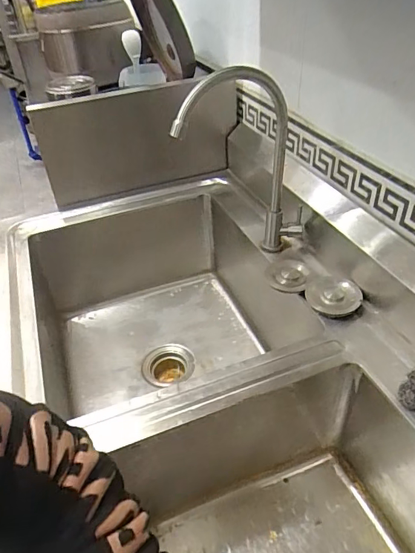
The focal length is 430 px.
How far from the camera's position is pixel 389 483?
60.8 cm

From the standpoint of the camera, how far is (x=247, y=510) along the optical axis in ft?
2.202

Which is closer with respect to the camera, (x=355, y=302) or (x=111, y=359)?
(x=355, y=302)

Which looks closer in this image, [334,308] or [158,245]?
[334,308]

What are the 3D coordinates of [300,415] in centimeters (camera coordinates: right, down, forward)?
(13.8, 20.6, 63.4)

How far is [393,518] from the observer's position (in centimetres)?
62.2

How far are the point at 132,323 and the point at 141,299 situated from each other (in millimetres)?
75

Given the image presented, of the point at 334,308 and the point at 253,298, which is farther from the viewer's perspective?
the point at 253,298

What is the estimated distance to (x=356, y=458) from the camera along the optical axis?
2.238 feet

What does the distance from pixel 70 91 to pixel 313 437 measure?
111.4 cm

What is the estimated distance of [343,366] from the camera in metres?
0.588

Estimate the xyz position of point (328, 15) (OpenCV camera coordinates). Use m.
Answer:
(0.222, -0.478, 0.785)

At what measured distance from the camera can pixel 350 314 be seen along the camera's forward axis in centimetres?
65.5

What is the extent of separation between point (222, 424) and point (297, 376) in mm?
119

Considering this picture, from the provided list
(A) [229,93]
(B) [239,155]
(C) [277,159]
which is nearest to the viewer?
(C) [277,159]

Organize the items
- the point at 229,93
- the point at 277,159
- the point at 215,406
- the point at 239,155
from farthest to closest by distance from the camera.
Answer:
the point at 239,155, the point at 229,93, the point at 277,159, the point at 215,406

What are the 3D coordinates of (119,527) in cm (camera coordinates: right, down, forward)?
(-5.6, 16.1, 27.5)

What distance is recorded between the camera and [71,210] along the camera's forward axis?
0.951m

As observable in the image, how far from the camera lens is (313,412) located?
63.5 centimetres

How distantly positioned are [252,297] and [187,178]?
351 mm

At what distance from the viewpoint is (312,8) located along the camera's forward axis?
2.500 ft

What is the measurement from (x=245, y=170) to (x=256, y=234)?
0.260 m

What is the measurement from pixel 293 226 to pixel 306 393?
31.0cm
